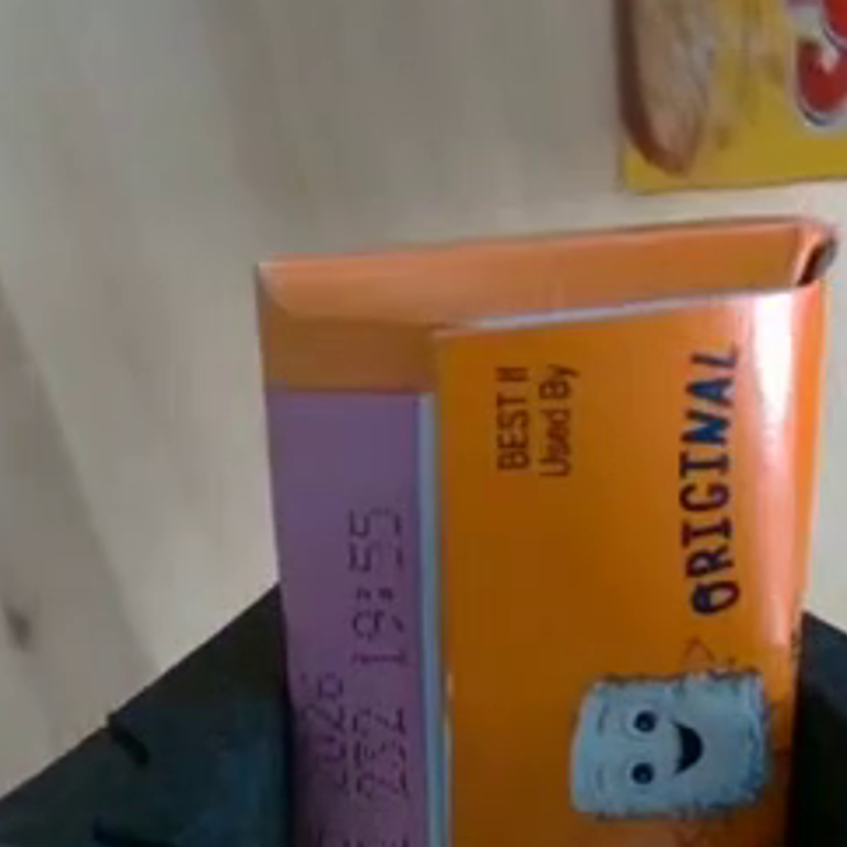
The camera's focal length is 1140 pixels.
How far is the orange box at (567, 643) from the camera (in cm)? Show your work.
Actual size ≈ 3.4 cm
Opposite edges: (291, 648), (791, 639)
Size in the image = √((791 − 291)² + (648 − 639)²) = 500 px
Depth = focal length × actual size / size in the image = 1140 × 3.4 / 500 = 7.8 cm
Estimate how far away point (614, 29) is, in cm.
24.6
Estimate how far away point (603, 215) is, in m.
0.25
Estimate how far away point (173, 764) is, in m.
0.07
